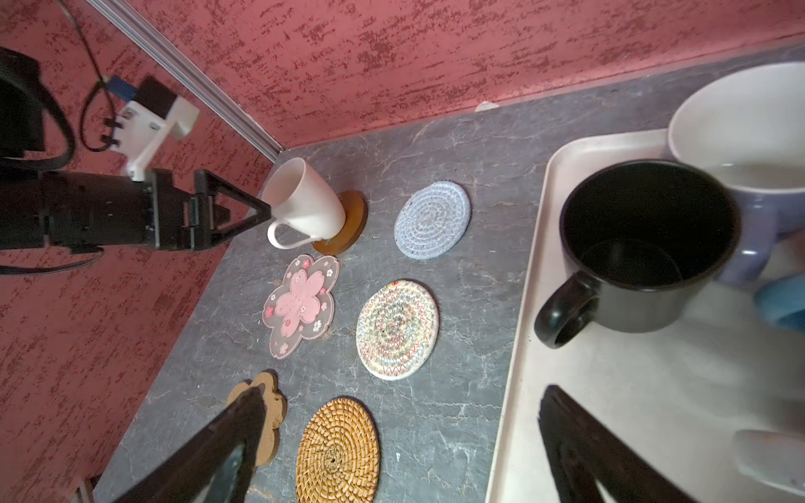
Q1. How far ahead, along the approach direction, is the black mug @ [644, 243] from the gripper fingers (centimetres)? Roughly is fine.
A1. About 14 cm.

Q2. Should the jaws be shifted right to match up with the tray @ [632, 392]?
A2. Yes.

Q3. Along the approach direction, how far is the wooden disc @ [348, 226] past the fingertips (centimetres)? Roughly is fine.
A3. About 34 cm.

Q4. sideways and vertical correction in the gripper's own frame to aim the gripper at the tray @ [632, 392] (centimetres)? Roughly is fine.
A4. 17 cm right; 9 cm down.

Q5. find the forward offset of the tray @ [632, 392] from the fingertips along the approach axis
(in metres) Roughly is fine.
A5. About 0.07 m.

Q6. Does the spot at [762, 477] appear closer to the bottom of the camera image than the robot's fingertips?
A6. Yes.

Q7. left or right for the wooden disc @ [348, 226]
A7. Left.

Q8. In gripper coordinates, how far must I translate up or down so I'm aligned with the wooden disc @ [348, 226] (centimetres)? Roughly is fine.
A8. 9 cm down.

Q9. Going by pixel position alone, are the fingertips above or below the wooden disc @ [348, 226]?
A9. Below.

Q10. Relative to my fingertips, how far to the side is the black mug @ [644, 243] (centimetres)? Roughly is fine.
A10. 20 cm right.

